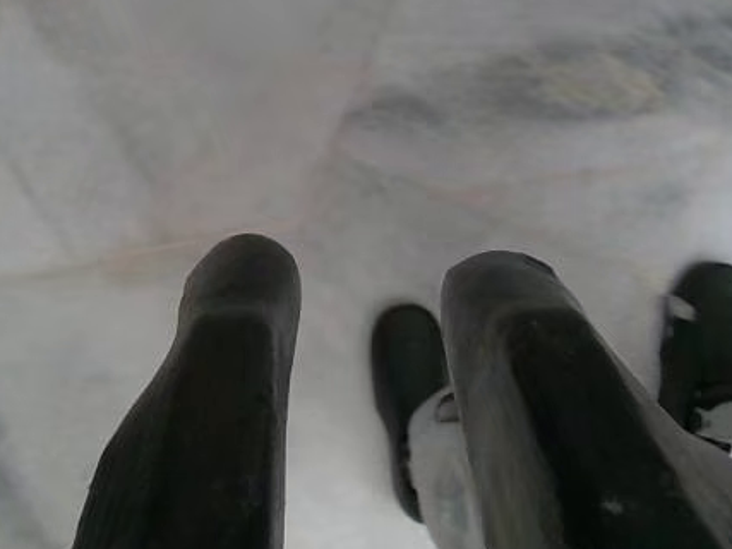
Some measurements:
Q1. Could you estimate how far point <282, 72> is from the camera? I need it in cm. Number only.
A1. 60.8

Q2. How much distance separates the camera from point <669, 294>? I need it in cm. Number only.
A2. 63.9

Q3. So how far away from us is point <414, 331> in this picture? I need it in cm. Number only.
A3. 61.3

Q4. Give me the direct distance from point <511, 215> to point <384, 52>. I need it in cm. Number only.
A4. 18.6

